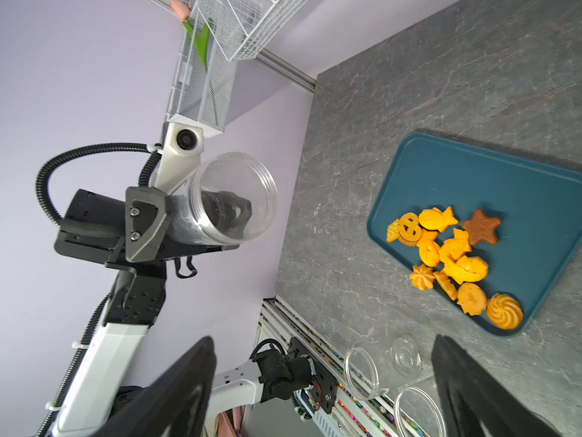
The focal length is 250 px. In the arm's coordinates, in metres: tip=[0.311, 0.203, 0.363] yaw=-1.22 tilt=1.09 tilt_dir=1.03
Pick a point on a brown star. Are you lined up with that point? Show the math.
Brown star: at (481, 227)
Going straight down, the gripper lands at: (546, 314)
Offset right in the picture ≈ -0.047 m
Offset up in the picture ≈ 0.109 m
Picture right, in the arm's axes = (cos(yaw), sin(yaw)) = (cos(-1.22), sin(-1.22)) = (0.344, -0.939)
Picture up, in the arm's axes = (-sin(yaw), cos(yaw)) = (0.939, 0.344)
Move = offset right * picture right + offset up * picture up = -0.047 * (0.344, -0.939) + 0.109 * (0.939, 0.344) = (0.086, 0.082) m
New position = tip + move = (0.311, 0.203) + (0.086, 0.082) = (0.397, 0.285) m
Length of the move = sqrt(0.086^2 + 0.082^2) = 0.119 m
Lined up (within 0.02 m)? 0.119 >= 0.02, so no
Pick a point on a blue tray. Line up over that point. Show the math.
Blue tray: at (546, 200)
Going straight down, the gripper lands at: (546, 314)
Offset right in the picture ≈ 0.027 m
Offset up in the picture ≈ 0.131 m
Picture right, in the arm's axes = (cos(yaw), sin(yaw)) = (cos(-1.22), sin(-1.22)) = (0.344, -0.939)
Picture up, in the arm's axes = (-sin(yaw), cos(yaw)) = (0.939, 0.344)
Move = offset right * picture right + offset up * picture up = 0.027 * (0.344, -0.939) + 0.131 * (0.939, 0.344) = (0.132, 0.020) m
New position = tip + move = (0.311, 0.203) + (0.132, 0.020) = (0.443, 0.223) m
Length of the move = sqrt(0.132^2 + 0.020^2) = 0.134 m
Lined up already (within 0.02 m)? 0.134 >= 0.02, so no
